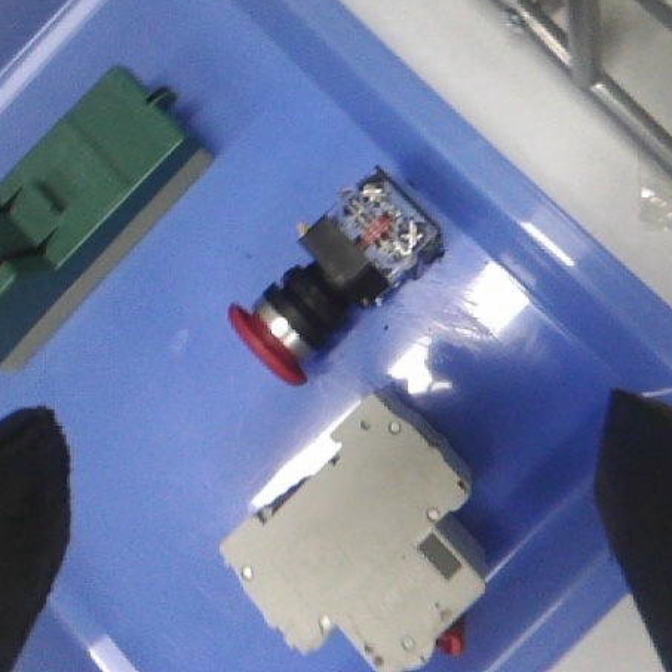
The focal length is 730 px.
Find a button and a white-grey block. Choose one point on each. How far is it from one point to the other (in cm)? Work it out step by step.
Button: pixel (333, 279), depth ≈ 25.2 cm
White-grey block: pixel (356, 546), depth ≈ 23.4 cm
Gap in the image plane ≈ 8.6 cm
Depth gap = 25.2 − 23.4 = 1.8 cm
Distance = √(gap in the image plane² + depth gap²) = √(8.6² + 1.8²) = 8.8 cm
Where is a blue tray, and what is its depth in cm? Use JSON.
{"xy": [557, 331], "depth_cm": 26.1}
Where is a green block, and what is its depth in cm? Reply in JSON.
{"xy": [49, 233], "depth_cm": 27.3}
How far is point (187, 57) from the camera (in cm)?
30.3
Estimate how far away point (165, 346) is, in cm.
29.2
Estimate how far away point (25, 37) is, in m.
0.315
